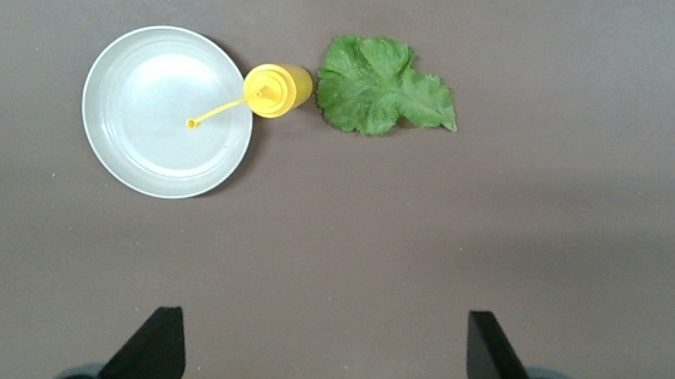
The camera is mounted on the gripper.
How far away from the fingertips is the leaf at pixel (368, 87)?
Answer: about 41.2 centimetres
